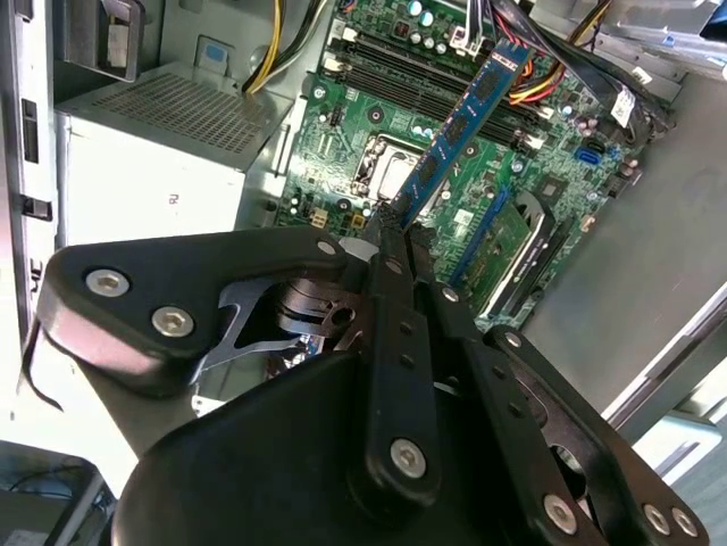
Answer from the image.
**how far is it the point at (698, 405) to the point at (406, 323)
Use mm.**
approximately 516mm

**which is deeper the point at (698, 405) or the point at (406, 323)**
the point at (698, 405)

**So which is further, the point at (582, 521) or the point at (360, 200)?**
the point at (360, 200)

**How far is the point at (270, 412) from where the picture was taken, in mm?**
approximately 69mm

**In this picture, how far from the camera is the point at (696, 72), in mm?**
approximately 270mm

